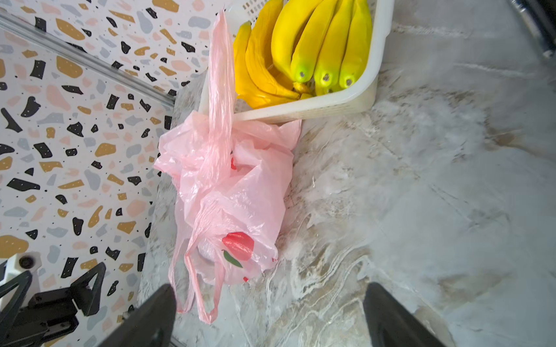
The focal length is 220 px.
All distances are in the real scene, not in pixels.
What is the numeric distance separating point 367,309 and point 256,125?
0.29 metres

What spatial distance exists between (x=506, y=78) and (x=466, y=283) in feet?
0.65

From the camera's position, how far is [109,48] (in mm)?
654

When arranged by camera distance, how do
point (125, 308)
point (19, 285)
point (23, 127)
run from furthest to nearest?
1. point (125, 308)
2. point (23, 127)
3. point (19, 285)

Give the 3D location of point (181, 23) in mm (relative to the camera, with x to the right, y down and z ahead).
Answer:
(-259, -375, 572)

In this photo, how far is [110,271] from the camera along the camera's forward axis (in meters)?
0.69

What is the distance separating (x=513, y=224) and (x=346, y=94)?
18.8 centimetres

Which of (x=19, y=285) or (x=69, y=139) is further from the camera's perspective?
(x=69, y=139)

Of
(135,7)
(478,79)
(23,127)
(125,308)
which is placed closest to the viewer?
(478,79)

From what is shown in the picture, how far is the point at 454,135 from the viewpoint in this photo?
25.0cm

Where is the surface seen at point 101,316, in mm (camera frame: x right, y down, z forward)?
(-543, 411, 660)

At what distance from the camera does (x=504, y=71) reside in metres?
0.23

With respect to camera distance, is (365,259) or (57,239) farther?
(57,239)

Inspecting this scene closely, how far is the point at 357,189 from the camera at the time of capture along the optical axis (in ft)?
1.00

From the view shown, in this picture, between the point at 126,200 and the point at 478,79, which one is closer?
the point at 478,79

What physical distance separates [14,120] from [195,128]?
2.083ft

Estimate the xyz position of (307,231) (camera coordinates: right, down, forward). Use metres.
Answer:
(0.044, 0.082, 0.340)

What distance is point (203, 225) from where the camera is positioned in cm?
34.2

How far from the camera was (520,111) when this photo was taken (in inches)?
8.68

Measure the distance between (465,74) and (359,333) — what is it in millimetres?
305

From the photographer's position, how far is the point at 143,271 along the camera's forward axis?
67.5 centimetres

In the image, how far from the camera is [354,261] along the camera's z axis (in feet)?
0.94

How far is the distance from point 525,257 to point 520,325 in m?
0.05
